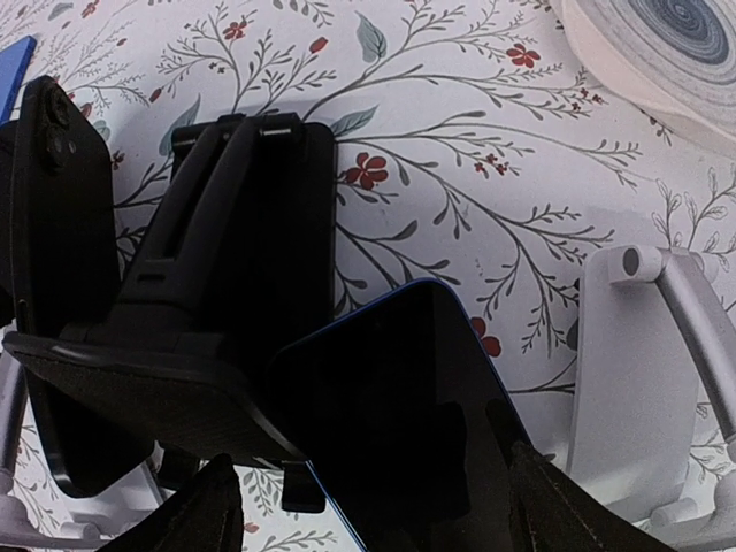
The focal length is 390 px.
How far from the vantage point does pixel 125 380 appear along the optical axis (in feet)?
0.20

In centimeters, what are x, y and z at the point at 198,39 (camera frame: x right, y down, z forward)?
(-8.8, -12.0, 16.4)

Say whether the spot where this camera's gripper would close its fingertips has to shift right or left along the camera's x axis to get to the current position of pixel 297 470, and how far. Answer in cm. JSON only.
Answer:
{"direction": "left", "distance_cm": 2.7}

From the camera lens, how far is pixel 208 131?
12.1 cm

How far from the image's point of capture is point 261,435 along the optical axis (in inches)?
3.22

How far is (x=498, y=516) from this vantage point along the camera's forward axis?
0.373ft

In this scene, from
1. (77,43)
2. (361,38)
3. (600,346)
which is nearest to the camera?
(600,346)

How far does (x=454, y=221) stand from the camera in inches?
5.59

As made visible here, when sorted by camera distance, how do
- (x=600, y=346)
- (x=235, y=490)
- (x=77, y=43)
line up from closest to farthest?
(x=235, y=490) → (x=600, y=346) → (x=77, y=43)

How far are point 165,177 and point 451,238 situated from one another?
126 millimetres

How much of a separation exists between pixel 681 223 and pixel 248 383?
0.580ft

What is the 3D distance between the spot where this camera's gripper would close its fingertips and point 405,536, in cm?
4.4

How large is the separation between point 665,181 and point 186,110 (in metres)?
0.22

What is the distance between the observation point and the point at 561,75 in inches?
5.71

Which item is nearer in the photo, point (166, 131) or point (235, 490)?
point (235, 490)

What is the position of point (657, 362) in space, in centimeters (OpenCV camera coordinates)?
(11.1, 3.4, 12.1)

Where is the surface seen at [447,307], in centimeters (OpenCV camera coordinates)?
(2.6, 1.1, 12.7)

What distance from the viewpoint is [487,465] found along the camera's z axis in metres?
0.12

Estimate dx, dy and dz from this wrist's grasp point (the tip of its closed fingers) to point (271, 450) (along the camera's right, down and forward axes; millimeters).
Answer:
(-27, -5, 2)

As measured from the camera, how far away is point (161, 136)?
0.518ft

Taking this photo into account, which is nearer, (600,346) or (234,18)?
(600,346)

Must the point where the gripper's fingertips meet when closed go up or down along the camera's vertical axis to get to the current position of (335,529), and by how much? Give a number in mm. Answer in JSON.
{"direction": "down", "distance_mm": 49}

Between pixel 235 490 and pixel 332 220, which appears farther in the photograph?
pixel 332 220

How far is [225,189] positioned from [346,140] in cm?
6.1

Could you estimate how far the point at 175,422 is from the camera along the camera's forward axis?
0.267 ft

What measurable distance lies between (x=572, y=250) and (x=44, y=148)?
0.633 feet
